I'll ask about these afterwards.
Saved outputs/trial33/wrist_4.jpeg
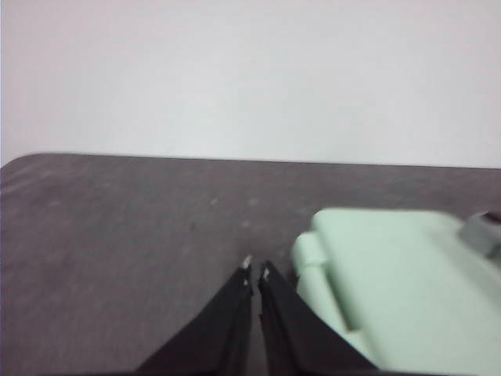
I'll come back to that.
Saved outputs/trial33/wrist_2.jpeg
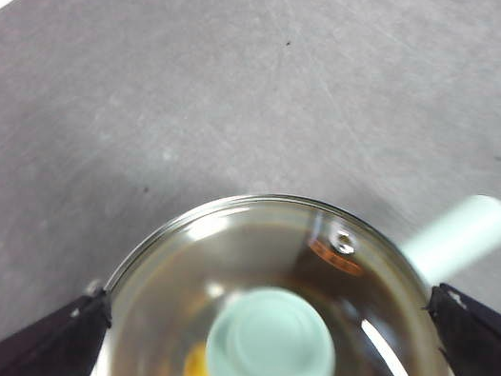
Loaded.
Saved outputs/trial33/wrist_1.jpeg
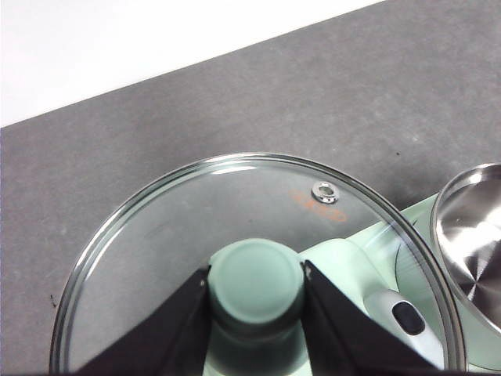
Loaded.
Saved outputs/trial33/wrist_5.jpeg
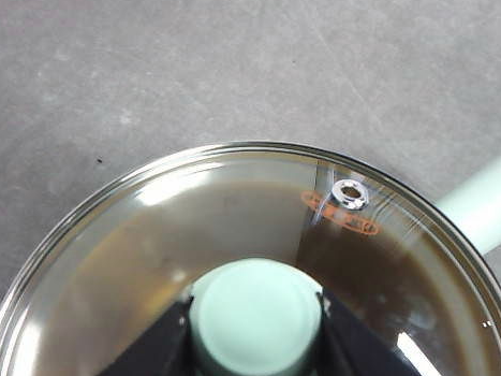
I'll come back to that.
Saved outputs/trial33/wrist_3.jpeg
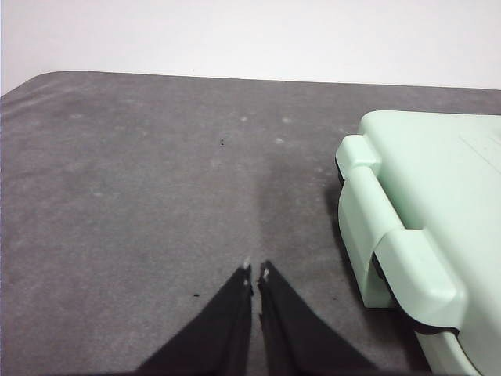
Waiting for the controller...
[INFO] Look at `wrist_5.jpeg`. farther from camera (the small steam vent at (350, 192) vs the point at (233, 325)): The small steam vent at (350, 192).
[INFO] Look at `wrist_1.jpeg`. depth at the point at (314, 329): 97 mm.
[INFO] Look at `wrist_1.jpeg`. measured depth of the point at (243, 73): 564 mm.
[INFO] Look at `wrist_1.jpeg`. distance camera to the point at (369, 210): 164 mm.
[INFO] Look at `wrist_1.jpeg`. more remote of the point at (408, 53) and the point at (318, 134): The point at (408, 53).
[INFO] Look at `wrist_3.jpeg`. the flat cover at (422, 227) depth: 206 mm.
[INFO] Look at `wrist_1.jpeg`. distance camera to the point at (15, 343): 362 mm.
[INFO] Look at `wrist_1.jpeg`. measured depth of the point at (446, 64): 573 mm.
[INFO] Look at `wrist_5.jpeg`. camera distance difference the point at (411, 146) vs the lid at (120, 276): 195 mm.
